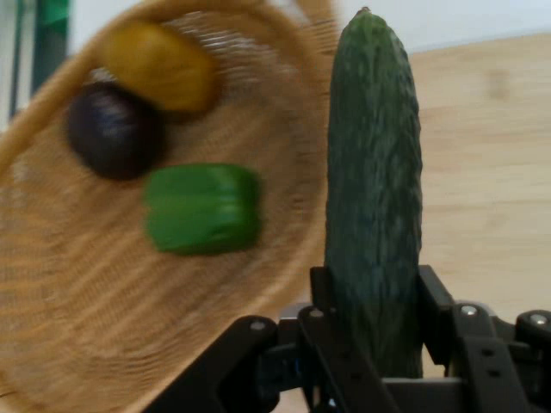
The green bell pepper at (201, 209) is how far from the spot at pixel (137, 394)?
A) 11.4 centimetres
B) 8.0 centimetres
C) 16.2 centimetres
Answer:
C
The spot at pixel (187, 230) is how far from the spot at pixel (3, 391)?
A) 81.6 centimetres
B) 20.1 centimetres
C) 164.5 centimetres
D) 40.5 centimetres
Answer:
B
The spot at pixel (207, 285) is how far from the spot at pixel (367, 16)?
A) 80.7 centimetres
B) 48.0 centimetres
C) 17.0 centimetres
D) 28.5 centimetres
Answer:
D
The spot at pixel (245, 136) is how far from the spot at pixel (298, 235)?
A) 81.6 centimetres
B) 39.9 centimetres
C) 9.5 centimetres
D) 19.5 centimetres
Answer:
C
